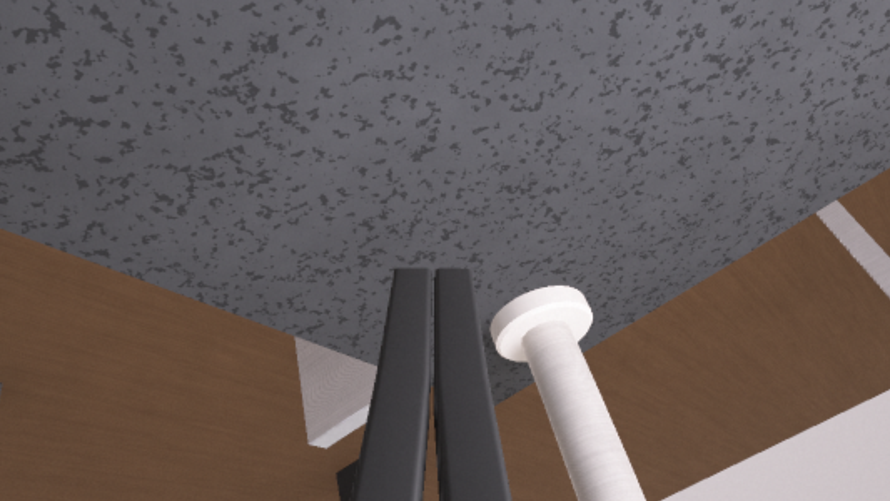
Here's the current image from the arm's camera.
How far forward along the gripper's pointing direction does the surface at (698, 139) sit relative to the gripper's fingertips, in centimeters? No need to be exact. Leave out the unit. 29
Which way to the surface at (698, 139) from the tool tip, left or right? right
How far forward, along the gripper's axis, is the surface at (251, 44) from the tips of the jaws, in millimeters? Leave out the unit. 210
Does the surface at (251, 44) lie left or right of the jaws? left
